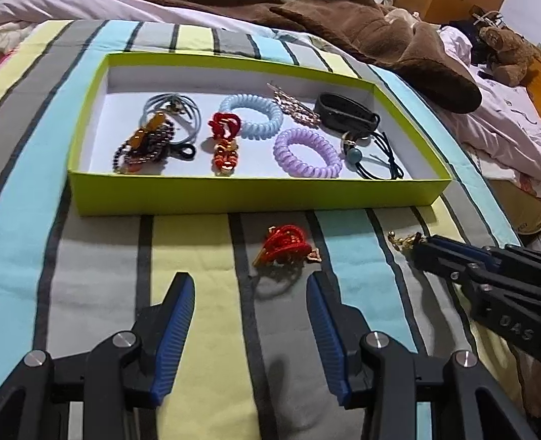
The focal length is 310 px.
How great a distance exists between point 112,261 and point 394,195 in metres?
0.193

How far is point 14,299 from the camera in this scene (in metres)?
0.110

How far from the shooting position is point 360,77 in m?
0.399

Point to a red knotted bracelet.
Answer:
[287,249]

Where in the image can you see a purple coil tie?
(307, 153)

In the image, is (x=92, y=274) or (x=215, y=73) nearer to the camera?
(x=92, y=274)

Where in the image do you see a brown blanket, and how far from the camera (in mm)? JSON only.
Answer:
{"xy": [304, 3], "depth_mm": 642}

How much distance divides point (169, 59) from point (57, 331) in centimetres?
22.5

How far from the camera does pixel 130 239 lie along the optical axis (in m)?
0.154

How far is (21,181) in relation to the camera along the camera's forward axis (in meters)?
0.148

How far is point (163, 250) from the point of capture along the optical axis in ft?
0.512

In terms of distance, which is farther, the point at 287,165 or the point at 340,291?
the point at 287,165

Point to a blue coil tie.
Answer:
(251,117)

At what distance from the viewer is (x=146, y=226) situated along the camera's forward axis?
0.530ft

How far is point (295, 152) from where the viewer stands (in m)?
0.237

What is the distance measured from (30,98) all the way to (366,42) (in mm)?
662

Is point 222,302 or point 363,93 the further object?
point 363,93

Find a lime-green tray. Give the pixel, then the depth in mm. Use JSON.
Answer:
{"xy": [254, 196], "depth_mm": 175}

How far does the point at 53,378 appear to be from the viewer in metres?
0.060

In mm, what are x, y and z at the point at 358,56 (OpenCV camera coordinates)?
(188, -334, 563)

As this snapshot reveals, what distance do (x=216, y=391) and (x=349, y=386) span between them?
76 millimetres

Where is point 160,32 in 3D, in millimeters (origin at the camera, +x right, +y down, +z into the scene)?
(-134, -230, 316)
